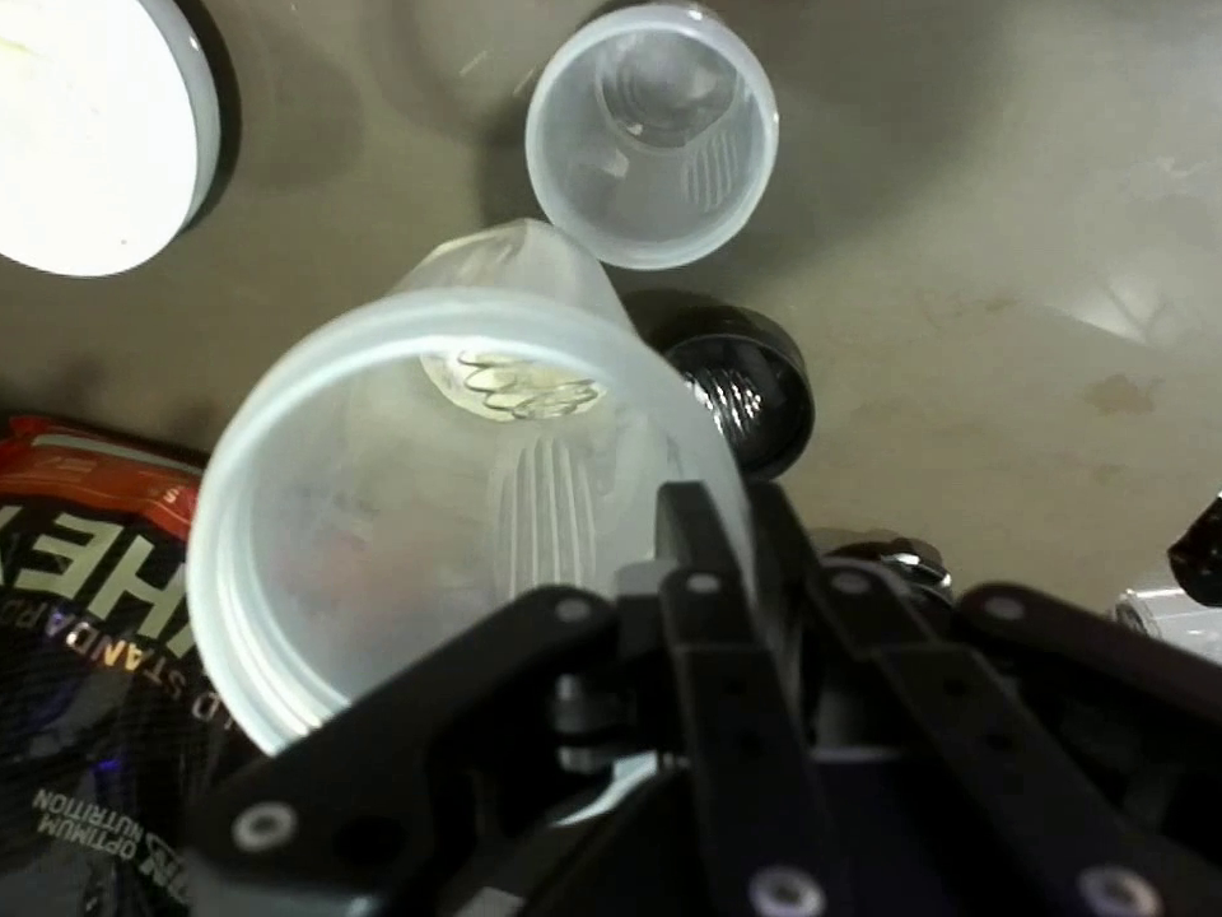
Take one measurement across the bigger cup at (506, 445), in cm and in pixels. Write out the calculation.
True span: about 9.1 cm
Opposite edges: (190, 558), (683, 383)
Span in pixels = sqrt((683 - 190)^2 + (558 - 383)^2) = 523 px
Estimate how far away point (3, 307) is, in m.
0.575
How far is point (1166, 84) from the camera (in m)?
0.413
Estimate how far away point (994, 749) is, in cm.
8.9
